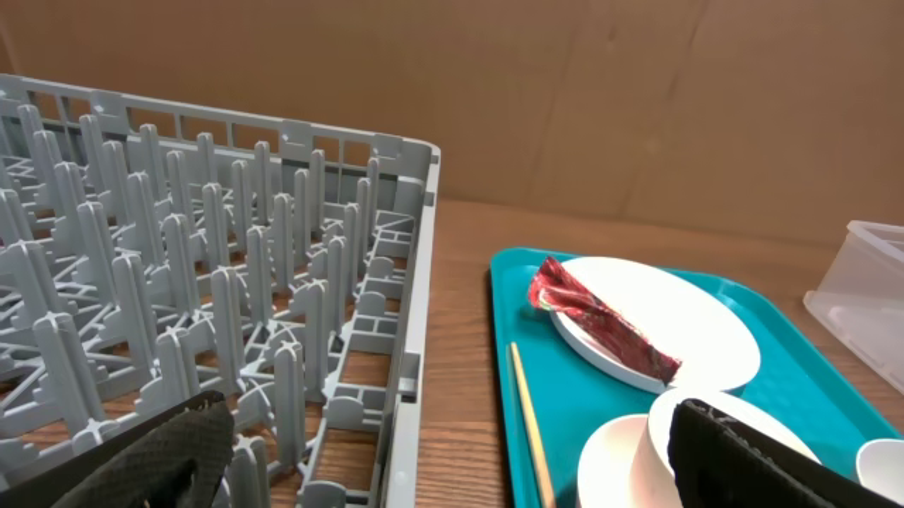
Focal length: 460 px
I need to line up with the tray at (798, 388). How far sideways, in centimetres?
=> Right 29.5cm.
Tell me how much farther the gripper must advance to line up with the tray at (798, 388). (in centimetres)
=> Approx. 22.8cm.
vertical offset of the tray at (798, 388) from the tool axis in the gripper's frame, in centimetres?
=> Down 20.1cm.
